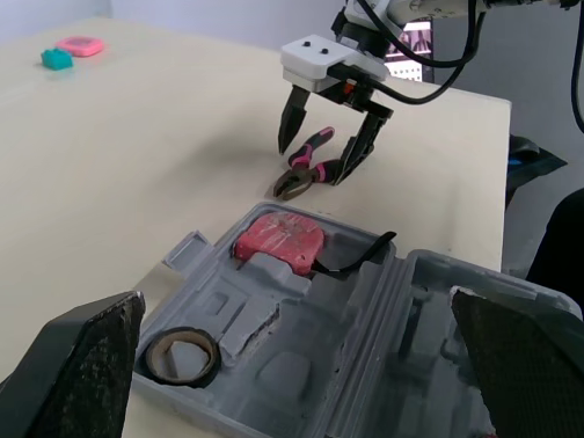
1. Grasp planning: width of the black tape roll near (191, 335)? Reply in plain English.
The span of the black tape roll near (191, 335) from edge to edge is 4.5 centimeters.
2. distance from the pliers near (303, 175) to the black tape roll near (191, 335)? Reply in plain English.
Measured point to point, the pliers near (303, 175) and the black tape roll near (191, 335) are 21.7 centimeters apart.
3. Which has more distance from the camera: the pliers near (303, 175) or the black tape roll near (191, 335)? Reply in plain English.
Of the two, the black tape roll near (191, 335) and the pliers near (303, 175), the farther is the pliers.
